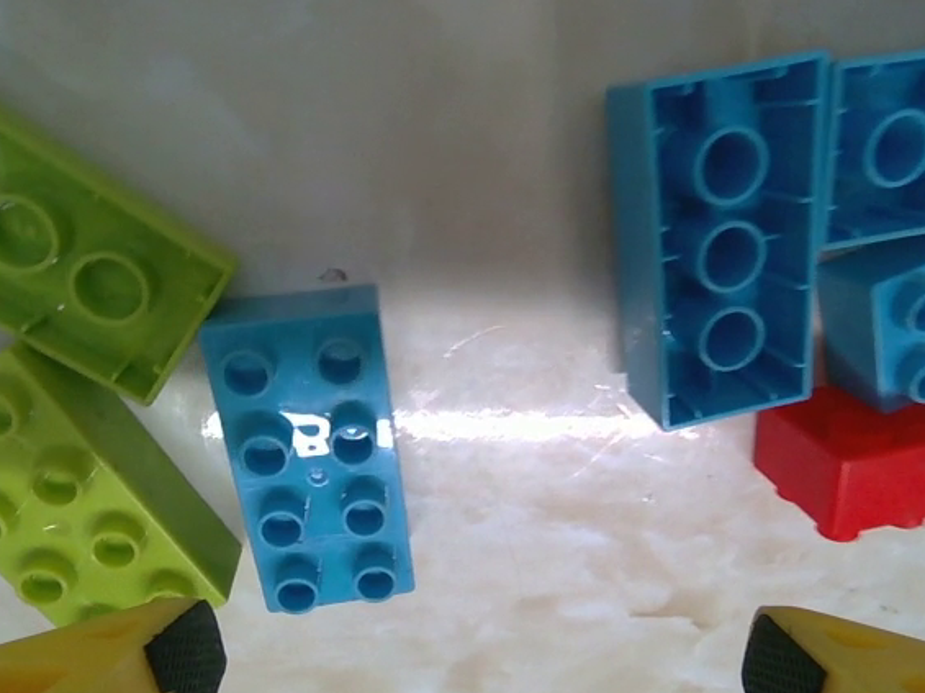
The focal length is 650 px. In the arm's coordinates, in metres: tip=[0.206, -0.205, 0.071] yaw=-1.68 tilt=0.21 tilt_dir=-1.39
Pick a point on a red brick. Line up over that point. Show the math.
Red brick: at (878, 477)
Going straight down, the gripper lands at: (429, 450)
Offset right in the image ≈ 0.088 m
Offset up in the image ≈ 0.002 m
Image right, in the arm's axes = (cos(yaw), sin(yaw)) = (cos(-1.68), sin(-1.68)) = (-0.109, -0.994)
Image up, in the arm's axes = (-sin(yaw), cos(yaw)) = (0.994, -0.109)
Move = offset right × image right + offset up × image up = 0.088 × (-0.109, -0.994) + 0.002 × (0.994, -0.109) = (-0.008, -0.088) m
New position = tip + move = (0.206, -0.205) + (-0.008, -0.088) = (0.198, -0.293) m
Length of the move = √((-0.008)² + (-0.088)²) = 0.088 m
Lined up to begin with (within 0.02 m)? 0.088 ≥ 0.02, so no
